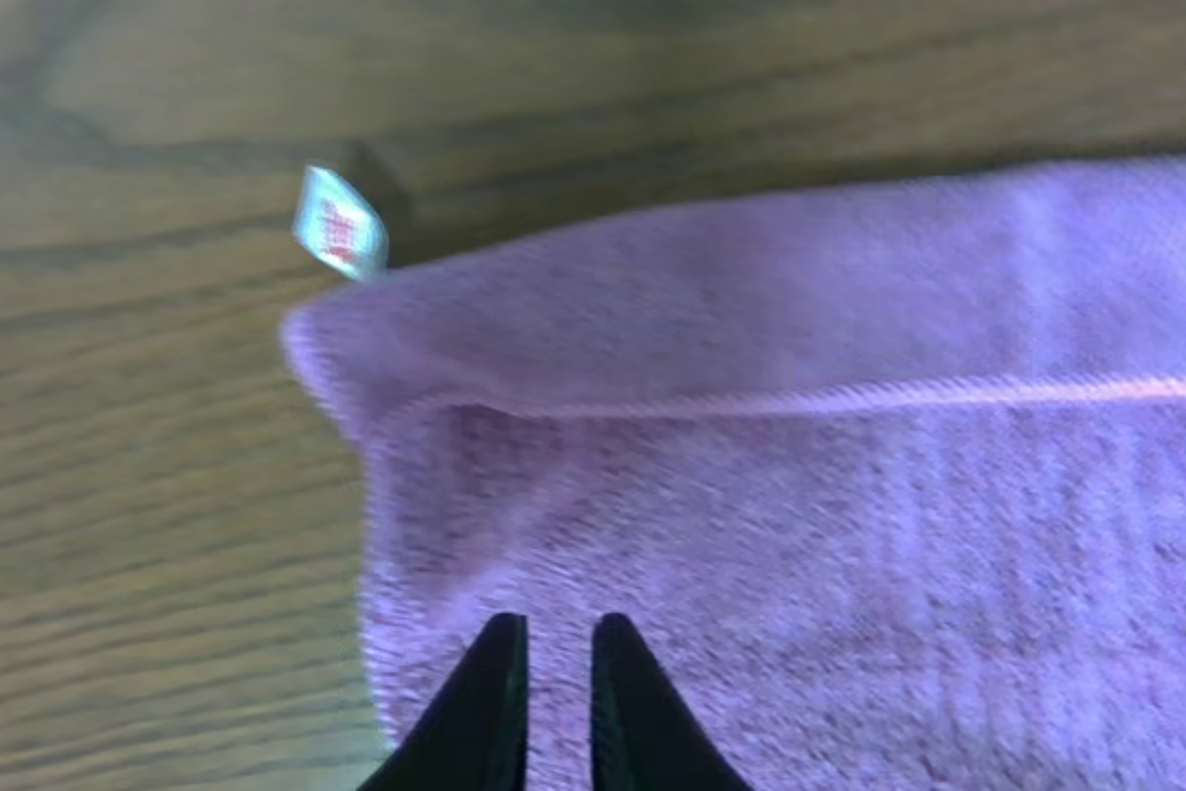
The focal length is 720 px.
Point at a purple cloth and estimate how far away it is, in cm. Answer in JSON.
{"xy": [824, 425], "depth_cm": 15.0}
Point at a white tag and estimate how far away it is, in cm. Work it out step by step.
Location: (341, 234)
Endpoints: (312, 253), (365, 200)
Span in pixels = sqrt((365 - 312)^2 + (253 - 200)^2) = 75 px
Actual span: about 1.7 cm
Distance from the camera = focal length * actual span / span in pixels = 720 * 1.7 / 75 = 16.3 cm
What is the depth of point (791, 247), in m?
0.145
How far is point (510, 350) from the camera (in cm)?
14.0
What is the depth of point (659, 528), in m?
0.152
